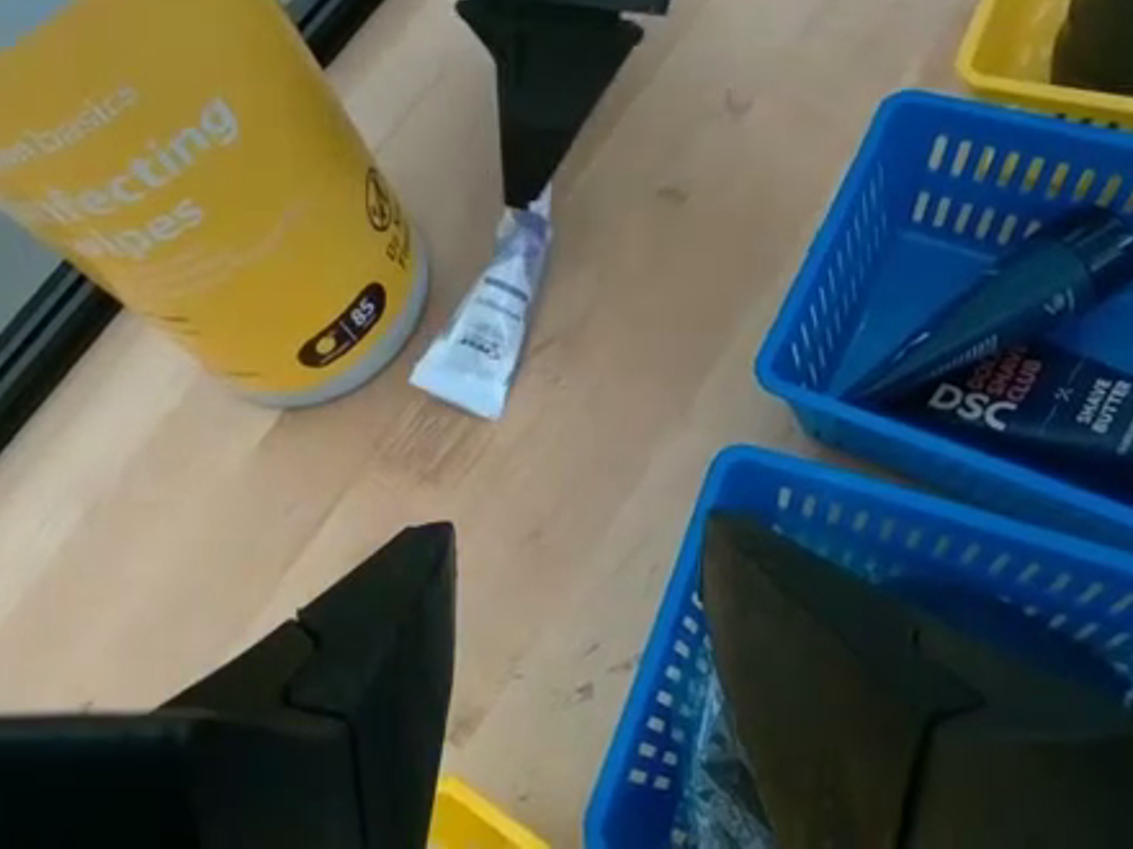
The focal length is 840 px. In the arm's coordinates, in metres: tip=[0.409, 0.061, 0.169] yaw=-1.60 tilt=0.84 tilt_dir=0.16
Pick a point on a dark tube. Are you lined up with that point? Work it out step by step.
Dark tube: pixel (1108, 412)
Going straight down, the gripper lands at: (637, 673)
Offset right in the picture ≈ 0.140 m
Offset up in the picture ≈ 0.070 m
Picture right, in the arm's axes = (cos(yaw), sin(yaw)) = (cos(-1.60), sin(-1.60)) = (-0.029, -1.000)
Picture up, in the arm's axes = (-sin(yaw), cos(yaw)) = (1.000, -0.029)
Move = offset right * picture right + offset up * picture up = 0.140 * (-0.029, -1.000) + 0.070 * (1.000, -0.029) = (0.066, -0.142) m
Goal = tip + move = (0.409, 0.061) + (0.066, -0.142) = (0.475, -0.081) m
Length of the move = sqrt(0.066^2 + (-0.142)^2) = 0.157 m
Lined up (within 0.02 m)? 0.157 >= 0.02, so no
